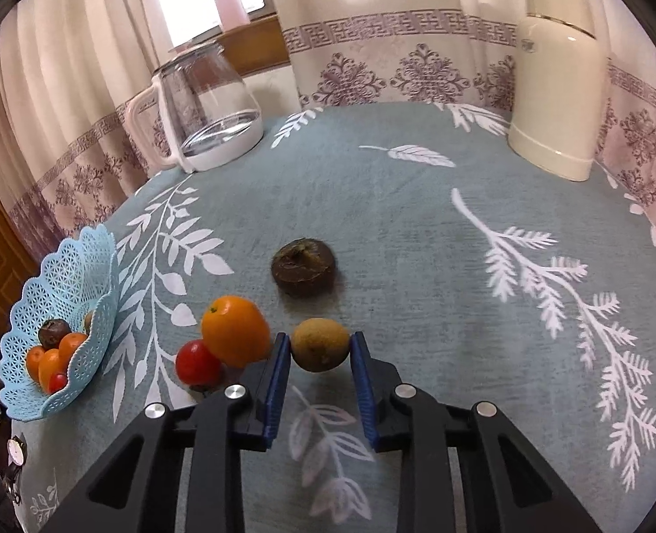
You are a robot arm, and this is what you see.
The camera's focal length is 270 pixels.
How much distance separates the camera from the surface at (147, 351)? 0.160 meters
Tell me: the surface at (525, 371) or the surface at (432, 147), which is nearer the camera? the surface at (525, 371)
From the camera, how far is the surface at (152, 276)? 0.216 meters
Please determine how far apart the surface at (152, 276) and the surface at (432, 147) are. 0.318 meters
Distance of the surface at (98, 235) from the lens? 0.202 meters
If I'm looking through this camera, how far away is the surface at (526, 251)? 0.152 meters
